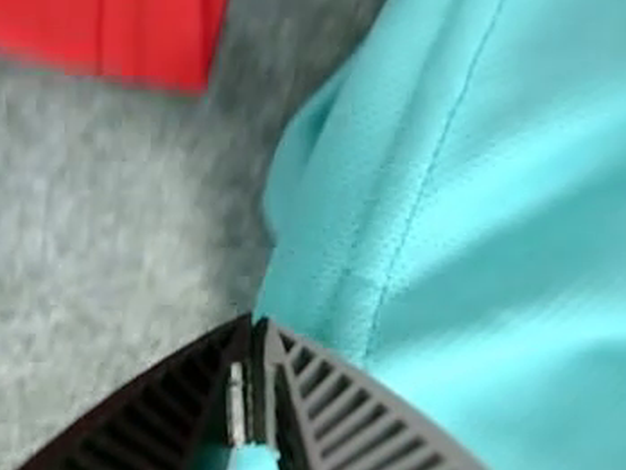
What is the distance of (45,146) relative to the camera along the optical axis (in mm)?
151

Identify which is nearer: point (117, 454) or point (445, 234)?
point (117, 454)

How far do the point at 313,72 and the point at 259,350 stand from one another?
61 millimetres

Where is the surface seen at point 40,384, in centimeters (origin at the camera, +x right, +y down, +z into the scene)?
(-5.3, 2.9, 15.7)

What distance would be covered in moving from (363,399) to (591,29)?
89 mm

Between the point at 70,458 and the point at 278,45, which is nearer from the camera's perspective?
the point at 70,458

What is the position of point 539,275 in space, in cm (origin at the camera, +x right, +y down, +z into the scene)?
(4.2, 0.7, 15.5)

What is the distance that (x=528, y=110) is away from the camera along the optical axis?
0.493 feet

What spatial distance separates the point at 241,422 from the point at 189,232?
0.048 m

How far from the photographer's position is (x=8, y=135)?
5.89 inches

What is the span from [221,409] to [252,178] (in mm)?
58

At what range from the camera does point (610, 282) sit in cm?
15.6

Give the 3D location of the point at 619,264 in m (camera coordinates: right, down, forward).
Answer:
(0.058, 0.006, 0.157)

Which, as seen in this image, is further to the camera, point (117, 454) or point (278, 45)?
point (278, 45)

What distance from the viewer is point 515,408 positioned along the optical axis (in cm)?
16.1

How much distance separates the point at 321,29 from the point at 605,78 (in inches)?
2.11

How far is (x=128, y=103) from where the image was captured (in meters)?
0.153

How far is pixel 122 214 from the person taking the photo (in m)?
0.156

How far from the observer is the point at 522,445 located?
0.161 metres

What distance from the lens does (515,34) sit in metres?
0.153

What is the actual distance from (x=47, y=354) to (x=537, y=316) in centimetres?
9.3
